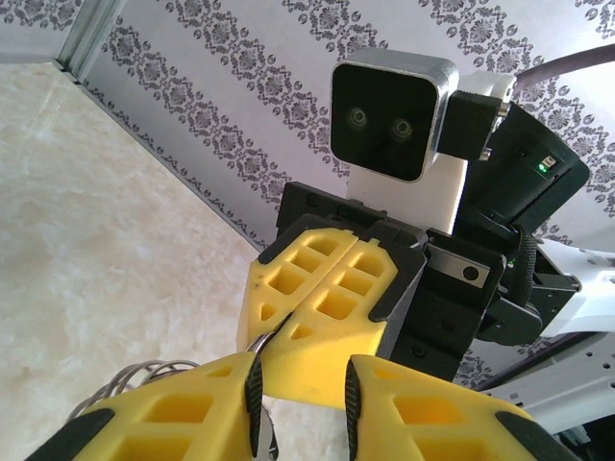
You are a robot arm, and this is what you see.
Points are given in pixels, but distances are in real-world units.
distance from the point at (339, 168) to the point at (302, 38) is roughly twenty-two centimetres
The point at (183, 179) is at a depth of seventy-three centimetres.
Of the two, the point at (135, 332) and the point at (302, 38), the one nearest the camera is the point at (135, 332).
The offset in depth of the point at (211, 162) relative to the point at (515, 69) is sixteen centimetres.
